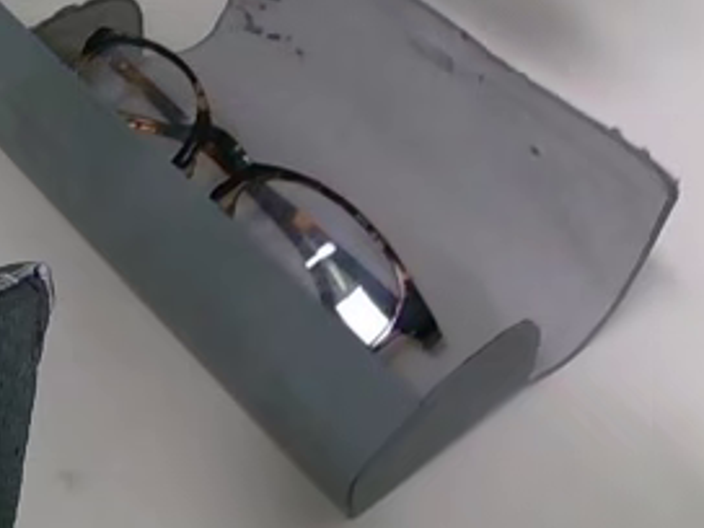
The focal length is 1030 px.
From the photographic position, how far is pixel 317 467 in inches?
7.99

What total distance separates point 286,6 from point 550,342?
0.408ft

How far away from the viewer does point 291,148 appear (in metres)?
0.29

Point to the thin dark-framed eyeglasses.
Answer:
[244,200]

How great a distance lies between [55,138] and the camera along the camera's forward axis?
23.9cm

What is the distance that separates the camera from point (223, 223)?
0.21 m

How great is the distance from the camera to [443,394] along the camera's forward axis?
0.675 feet

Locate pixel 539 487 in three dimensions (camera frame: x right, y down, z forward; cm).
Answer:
(3.9, 4.7, 21.8)

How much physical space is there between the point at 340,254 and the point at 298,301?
0.06 metres

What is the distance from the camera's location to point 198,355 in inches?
8.96

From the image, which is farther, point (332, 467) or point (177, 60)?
point (177, 60)

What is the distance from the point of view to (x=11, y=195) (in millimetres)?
259

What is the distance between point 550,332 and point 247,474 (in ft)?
0.27

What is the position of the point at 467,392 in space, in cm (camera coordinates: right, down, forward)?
(2.4, 2.7, 21.6)

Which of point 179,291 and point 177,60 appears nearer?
point 179,291

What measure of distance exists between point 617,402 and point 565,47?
14.7cm

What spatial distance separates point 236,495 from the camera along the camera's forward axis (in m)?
0.21
